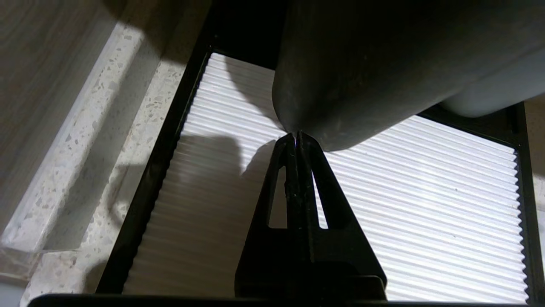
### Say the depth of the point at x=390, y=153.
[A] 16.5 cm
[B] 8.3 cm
A

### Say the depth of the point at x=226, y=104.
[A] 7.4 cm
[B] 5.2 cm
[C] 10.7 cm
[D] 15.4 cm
D

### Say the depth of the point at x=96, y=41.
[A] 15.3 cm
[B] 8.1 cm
A

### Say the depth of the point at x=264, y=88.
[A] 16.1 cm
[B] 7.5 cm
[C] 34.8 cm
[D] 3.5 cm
A

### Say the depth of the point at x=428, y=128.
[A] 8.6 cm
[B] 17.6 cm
B

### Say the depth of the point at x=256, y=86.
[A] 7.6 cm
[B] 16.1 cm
B

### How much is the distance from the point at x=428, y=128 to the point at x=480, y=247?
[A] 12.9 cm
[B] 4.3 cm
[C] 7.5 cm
C

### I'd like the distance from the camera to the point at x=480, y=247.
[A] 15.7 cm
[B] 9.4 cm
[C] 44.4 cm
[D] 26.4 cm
A

